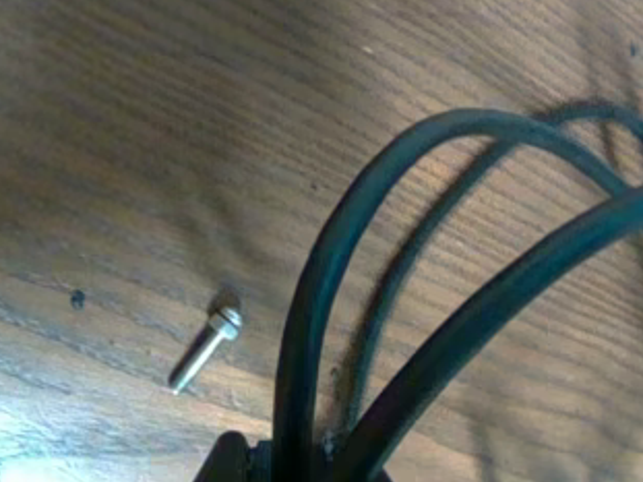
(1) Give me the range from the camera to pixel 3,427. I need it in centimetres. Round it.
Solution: About 13 centimetres
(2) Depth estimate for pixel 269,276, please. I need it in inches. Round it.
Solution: About 6 inches
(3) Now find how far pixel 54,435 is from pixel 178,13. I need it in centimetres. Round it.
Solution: About 9 centimetres
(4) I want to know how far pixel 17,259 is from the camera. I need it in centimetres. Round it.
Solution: About 13 centimetres
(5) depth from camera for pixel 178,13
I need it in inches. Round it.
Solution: About 6 inches
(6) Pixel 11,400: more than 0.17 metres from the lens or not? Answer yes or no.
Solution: No
